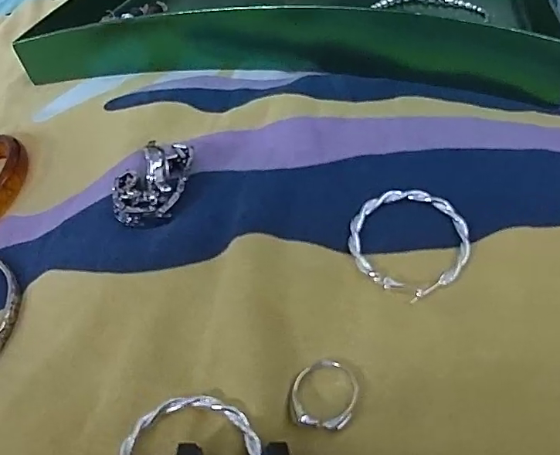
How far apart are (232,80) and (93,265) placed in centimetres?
11.3

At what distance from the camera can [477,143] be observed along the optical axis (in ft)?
0.55

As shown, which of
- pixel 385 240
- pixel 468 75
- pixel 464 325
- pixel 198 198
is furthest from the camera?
pixel 468 75

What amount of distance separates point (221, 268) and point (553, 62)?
16.0 cm

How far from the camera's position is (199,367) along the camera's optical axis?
0.12 m

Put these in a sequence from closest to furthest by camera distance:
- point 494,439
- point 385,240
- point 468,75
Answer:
point 494,439 → point 385,240 → point 468,75

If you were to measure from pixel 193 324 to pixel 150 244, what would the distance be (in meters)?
0.04

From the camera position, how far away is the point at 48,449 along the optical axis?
112mm

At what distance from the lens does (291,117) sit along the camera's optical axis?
0.620 feet

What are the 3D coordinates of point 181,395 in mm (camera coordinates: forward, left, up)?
(117, 26, -44)

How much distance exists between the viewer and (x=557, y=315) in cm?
11.7

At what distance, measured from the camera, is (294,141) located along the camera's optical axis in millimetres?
179

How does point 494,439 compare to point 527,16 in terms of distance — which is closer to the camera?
point 494,439

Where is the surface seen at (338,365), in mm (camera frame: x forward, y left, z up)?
(118, -16, -35)

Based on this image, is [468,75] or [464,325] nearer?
[464,325]

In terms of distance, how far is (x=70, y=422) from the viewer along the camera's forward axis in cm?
11.7

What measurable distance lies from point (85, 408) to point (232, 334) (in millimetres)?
48

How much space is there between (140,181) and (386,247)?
91mm

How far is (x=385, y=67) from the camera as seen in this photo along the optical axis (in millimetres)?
201

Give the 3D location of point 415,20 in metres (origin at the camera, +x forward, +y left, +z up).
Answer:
(0.180, -0.057, 0.088)

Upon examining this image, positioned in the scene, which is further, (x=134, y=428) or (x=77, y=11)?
(x=77, y=11)

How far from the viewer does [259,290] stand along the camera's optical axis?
0.14 metres

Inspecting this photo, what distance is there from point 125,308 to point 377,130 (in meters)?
0.11
